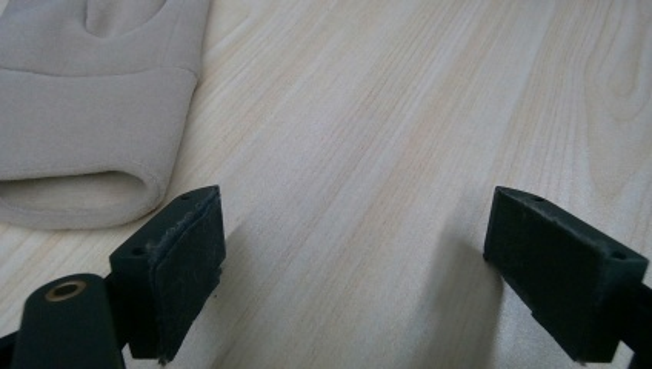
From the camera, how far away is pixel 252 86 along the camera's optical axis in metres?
0.14

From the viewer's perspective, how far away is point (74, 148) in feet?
0.36

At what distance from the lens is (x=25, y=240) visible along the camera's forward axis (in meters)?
0.11

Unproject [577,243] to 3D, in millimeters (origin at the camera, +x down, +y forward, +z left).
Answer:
(11, 64, -49)

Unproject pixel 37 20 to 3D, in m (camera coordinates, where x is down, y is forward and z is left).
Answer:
(-0.065, 0.132, 0.115)

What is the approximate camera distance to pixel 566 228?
0.07 meters

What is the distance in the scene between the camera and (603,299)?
0.06 meters

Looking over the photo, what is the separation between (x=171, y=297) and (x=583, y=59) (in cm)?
18.0

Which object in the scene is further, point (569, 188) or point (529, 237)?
point (569, 188)

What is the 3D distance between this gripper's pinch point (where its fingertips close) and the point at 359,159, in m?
0.02

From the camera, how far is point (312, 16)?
0.515ft

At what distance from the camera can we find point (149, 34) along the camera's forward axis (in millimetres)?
139

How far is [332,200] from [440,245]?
3.8 cm

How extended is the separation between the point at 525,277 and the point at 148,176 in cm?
10.9

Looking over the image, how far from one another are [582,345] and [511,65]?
11.7 cm

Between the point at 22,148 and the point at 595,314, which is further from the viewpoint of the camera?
the point at 22,148

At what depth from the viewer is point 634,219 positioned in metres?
0.11

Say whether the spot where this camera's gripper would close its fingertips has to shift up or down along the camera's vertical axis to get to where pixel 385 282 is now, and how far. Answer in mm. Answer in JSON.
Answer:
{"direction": "down", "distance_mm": 22}

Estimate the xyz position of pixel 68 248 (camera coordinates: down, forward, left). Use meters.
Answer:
(0.020, 0.105, 0.082)

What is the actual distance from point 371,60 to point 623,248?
0.11m

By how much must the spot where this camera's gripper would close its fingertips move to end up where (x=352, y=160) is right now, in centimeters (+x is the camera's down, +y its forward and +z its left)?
(-1.6, 0.7, 0.0)

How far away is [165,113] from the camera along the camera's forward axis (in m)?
0.12

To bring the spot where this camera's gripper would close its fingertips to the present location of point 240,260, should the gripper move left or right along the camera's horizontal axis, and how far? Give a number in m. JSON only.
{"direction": "left", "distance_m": 0.036}

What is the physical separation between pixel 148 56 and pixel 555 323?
0.16m

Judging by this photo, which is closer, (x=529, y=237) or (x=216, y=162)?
(x=529, y=237)
